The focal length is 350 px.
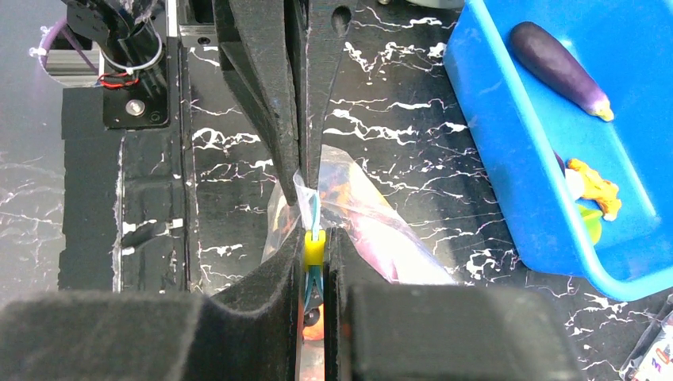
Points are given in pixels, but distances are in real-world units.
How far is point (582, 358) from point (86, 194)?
60.3 cm

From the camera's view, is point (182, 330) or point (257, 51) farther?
point (257, 51)

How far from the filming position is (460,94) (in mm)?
469

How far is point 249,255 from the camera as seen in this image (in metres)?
0.377

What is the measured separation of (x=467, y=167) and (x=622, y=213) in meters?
0.240

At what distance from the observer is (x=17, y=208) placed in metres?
0.348

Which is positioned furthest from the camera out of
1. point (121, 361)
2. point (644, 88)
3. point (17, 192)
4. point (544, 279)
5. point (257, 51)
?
point (644, 88)

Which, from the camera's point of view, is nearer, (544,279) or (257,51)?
(257,51)

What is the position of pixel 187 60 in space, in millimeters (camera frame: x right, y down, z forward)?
(-187, -167, 427)

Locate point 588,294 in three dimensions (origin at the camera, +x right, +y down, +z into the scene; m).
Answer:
(0.327, 0.130, 0.443)

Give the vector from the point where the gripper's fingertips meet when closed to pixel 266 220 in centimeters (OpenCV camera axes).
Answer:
(-7.2, 1.3, 24.2)

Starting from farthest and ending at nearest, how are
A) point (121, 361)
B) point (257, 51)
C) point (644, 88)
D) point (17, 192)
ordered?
point (644, 88) > point (17, 192) > point (257, 51) > point (121, 361)

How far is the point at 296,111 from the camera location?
0.140m

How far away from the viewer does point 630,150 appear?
0.508m

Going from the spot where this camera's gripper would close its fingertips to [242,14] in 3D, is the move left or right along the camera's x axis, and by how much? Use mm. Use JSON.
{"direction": "left", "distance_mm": 24}

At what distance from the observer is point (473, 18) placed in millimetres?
381

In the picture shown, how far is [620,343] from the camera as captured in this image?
0.431 metres

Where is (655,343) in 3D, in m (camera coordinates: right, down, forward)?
(0.401, 0.188, 0.429)

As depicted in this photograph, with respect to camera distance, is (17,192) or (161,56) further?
(161,56)

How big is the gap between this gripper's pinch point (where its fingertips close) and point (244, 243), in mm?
252

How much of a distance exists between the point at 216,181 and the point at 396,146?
228mm

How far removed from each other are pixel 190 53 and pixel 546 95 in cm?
50.8

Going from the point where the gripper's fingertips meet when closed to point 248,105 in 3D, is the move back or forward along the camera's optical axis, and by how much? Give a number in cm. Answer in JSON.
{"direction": "forward", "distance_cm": 2.1}

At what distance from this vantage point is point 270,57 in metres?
0.125

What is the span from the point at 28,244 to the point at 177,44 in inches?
10.91

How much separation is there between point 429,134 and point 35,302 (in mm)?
466

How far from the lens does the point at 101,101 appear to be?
1.288 ft
